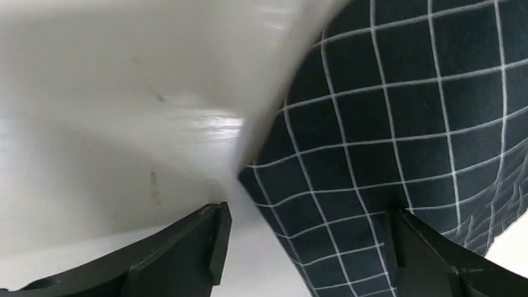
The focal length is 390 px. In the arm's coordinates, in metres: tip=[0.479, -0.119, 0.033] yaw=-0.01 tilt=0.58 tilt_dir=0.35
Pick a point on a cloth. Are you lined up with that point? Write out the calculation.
Cloth: pixel (471, 79)
Spot straight below the gripper: (299, 209)
Gap right in the picture ≈ 0.047 m
Gap up in the picture ≈ 0.053 m
Picture right, in the arm's axes = (cos(yaw), sin(yaw)) = (cos(-0.01), sin(-0.01)) = (1.000, -0.010)
Picture up, in the arm's axes = (-sin(yaw), cos(yaw)) = (0.010, 1.000)
Move = gap right × picture right + gap up × picture up = 0.047 × (1.000, -0.010) + 0.053 × (0.010, 1.000) = (0.048, 0.053) m
Goal = tip + move = (0.479, -0.119) + (0.048, 0.053) = (0.527, -0.066) m
Length of the move = √(0.048² + 0.053²) = 0.072 m
Lined up (within 0.02 m)? 0.072 ≥ 0.02, so no
